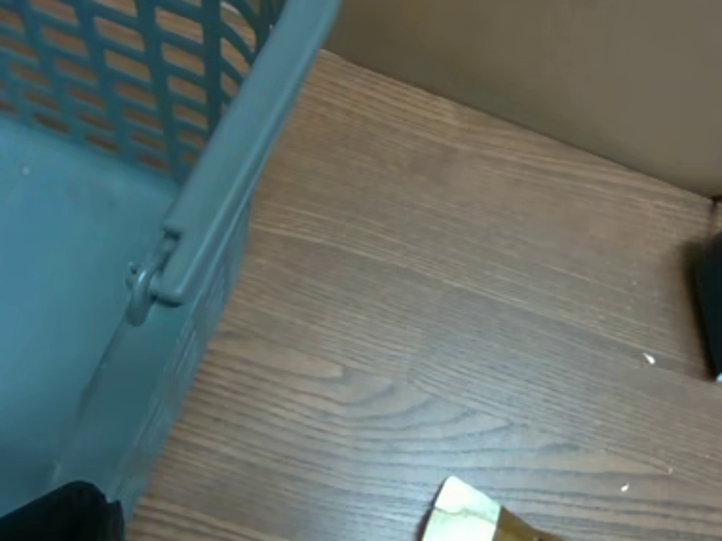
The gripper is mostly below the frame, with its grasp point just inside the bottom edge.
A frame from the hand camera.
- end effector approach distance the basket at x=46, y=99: 0.33 m
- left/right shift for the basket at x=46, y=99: 0.23 m left
